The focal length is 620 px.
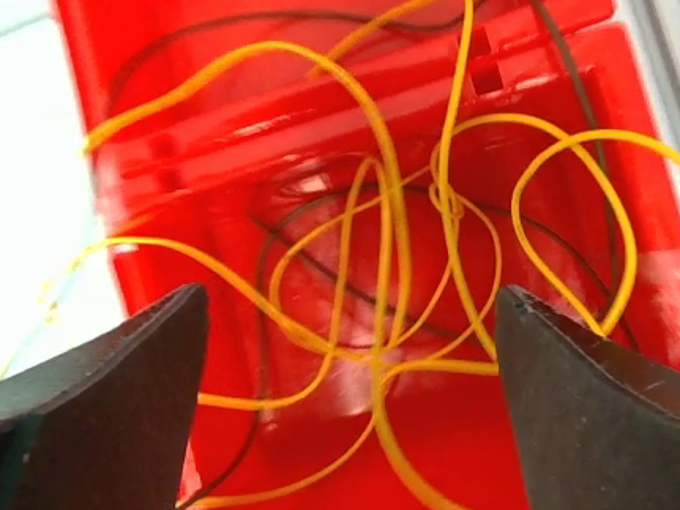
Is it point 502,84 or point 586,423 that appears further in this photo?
point 502,84

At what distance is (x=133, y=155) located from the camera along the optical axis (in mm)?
177

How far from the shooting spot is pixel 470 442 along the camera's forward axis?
0.20 m

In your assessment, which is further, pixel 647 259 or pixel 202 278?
pixel 202 278

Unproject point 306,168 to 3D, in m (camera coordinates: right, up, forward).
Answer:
(-0.010, 0.026, 0.184)

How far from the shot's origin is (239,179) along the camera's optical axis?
0.17 m

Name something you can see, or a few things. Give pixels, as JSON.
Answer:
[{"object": "dark cable", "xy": [221, 21]}, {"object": "yellow cables", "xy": [387, 158]}]

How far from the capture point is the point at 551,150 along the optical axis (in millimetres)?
145

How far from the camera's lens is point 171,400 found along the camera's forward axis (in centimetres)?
12.2

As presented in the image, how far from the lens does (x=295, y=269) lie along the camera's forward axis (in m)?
0.24

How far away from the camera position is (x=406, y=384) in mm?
231

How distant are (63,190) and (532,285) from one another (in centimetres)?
20.2

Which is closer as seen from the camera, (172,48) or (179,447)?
(179,447)

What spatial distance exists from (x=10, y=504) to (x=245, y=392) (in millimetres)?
177

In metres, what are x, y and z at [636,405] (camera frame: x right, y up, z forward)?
(0.037, -0.019, 0.077)

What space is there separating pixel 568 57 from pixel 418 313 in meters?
0.11

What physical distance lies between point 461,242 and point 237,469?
115 millimetres

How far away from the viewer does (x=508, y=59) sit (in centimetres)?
15.4
